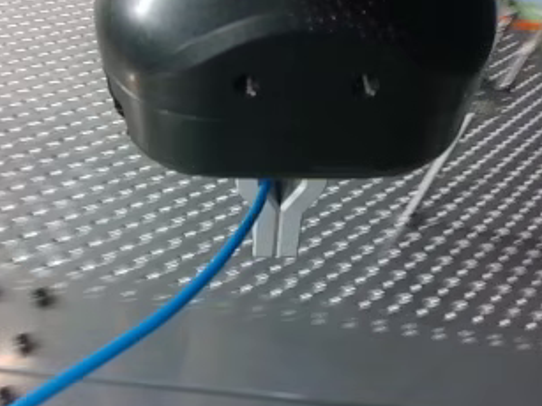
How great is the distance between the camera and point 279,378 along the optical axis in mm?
301

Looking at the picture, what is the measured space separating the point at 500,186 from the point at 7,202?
403 mm

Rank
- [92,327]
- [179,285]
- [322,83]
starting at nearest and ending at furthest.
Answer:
[322,83] → [92,327] → [179,285]

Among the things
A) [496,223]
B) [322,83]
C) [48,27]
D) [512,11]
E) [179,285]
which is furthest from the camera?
[512,11]

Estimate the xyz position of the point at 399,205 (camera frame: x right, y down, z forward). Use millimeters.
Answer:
(103, 2, 437)

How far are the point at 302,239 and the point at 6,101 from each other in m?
0.26

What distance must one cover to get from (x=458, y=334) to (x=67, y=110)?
1.101 feet

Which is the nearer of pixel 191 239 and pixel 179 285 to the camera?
pixel 179 285

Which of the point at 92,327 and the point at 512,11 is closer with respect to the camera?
the point at 92,327

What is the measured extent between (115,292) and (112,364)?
0.157 feet

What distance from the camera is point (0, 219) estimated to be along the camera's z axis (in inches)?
13.14

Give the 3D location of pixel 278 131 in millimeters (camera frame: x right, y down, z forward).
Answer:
(1, -11, 83)

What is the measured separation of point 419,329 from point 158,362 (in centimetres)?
16.9

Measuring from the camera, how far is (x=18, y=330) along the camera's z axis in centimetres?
28.3

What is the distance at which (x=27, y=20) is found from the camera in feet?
1.68

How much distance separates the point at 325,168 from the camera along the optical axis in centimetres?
8.9

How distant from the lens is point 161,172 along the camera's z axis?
40.0 cm

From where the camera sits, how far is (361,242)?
0.40m

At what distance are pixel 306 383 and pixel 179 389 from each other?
0.07 metres

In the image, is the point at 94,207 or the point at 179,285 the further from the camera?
the point at 94,207

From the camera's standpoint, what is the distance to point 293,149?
8.6 cm

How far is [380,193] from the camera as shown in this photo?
443 mm

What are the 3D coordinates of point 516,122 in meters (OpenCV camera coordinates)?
(0.255, -0.083, 0.580)
